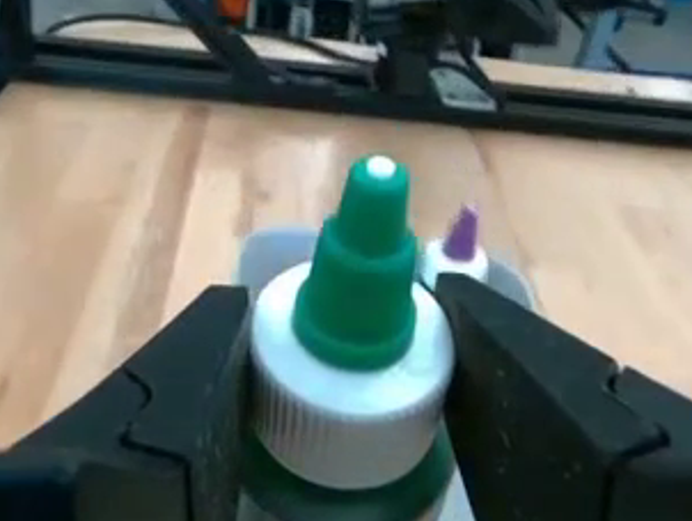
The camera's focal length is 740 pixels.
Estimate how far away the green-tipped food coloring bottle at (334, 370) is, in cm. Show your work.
True size ≈ 2.4 cm
Edge pixels: (255, 370), (452, 370)
Apparent size = 452 - 255 = 197 px
Distance = focal length × true size / apparent size = 740 × 2.4 / 197 = 9.0 cm
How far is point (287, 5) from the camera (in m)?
2.270
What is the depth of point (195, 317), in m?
0.089
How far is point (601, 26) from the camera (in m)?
2.509
